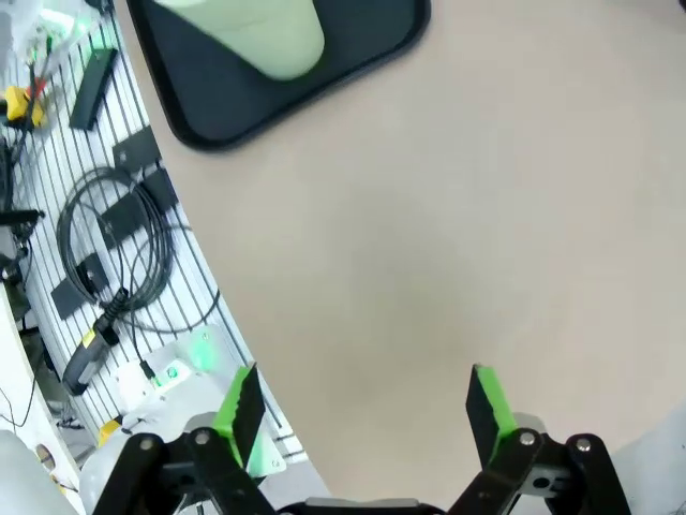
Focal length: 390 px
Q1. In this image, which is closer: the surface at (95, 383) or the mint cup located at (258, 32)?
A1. the mint cup located at (258, 32)

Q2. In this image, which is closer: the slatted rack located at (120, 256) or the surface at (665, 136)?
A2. the surface at (665, 136)

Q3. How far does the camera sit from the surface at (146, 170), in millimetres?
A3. 499 millimetres

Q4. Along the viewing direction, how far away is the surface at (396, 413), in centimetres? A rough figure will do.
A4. 33 centimetres

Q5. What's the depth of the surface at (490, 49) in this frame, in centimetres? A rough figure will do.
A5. 28 centimetres

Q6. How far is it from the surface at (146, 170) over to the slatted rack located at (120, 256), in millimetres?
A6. 134 millimetres

